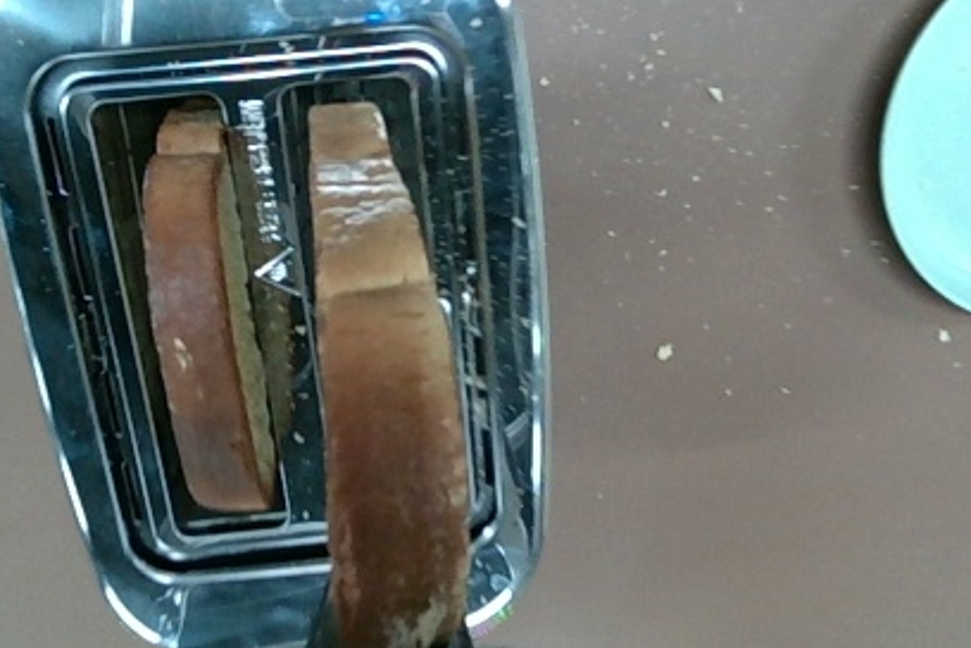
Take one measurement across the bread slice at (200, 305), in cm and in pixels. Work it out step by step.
True size ≈ 10.6 cm
Edges: (169, 116), (235, 511)
Apparent size = √((235 − 169)² + (511 − 116)²) = 400 px
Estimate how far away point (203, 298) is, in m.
0.216
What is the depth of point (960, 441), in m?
0.507
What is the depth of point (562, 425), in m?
0.487
